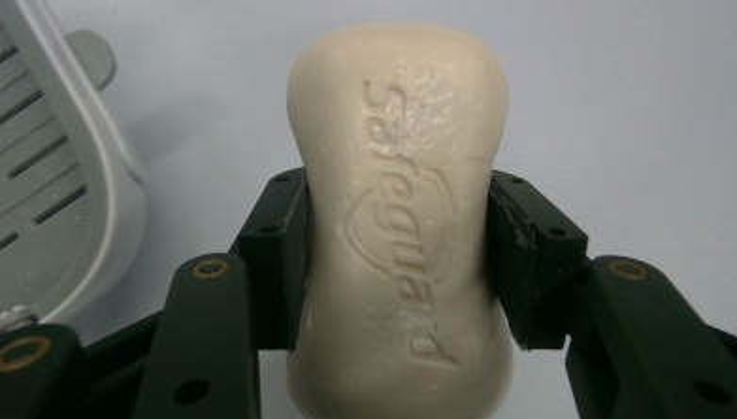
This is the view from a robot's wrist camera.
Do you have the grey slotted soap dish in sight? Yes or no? Yes.
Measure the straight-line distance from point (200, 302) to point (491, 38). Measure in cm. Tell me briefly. Measured in 3D, the distance from point (200, 302) to point (491, 38) is 18.6 cm.
